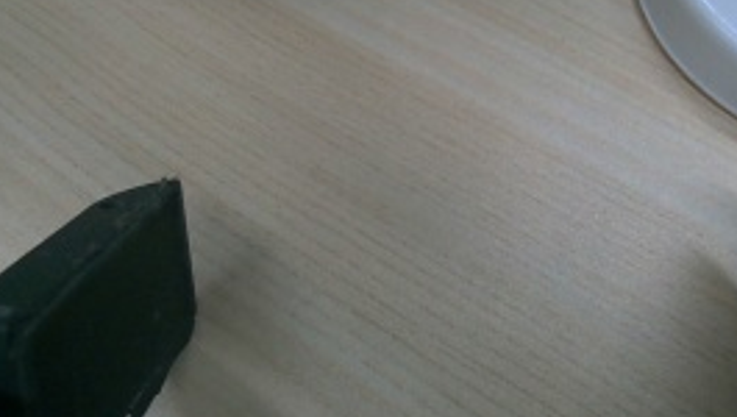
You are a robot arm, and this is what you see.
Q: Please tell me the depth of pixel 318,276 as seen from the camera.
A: ~0.102 m
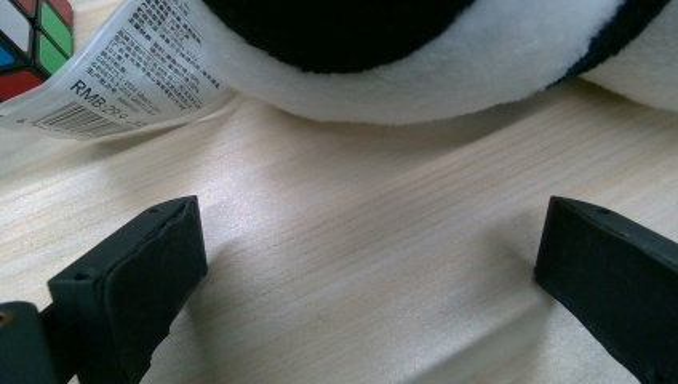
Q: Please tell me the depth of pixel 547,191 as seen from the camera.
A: ~0.107 m
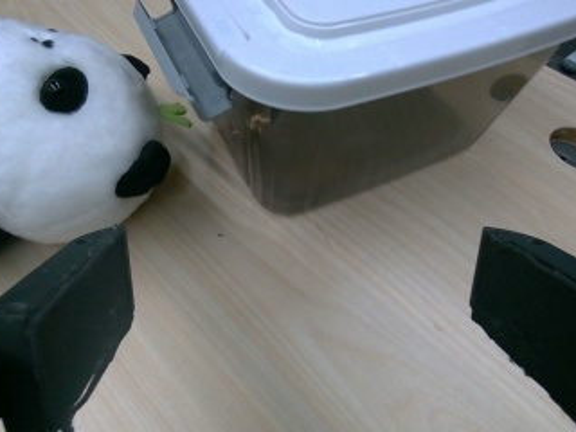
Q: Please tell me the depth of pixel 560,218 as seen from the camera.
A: ~0.295 m
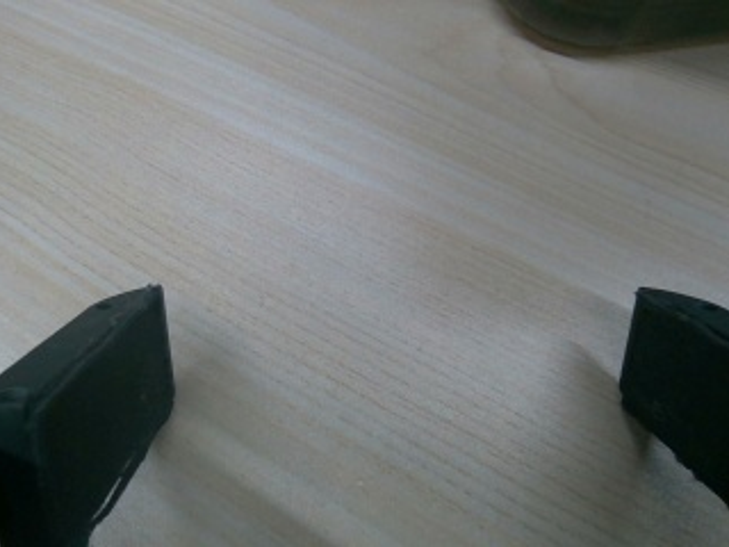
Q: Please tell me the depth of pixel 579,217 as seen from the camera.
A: ~0.119 m
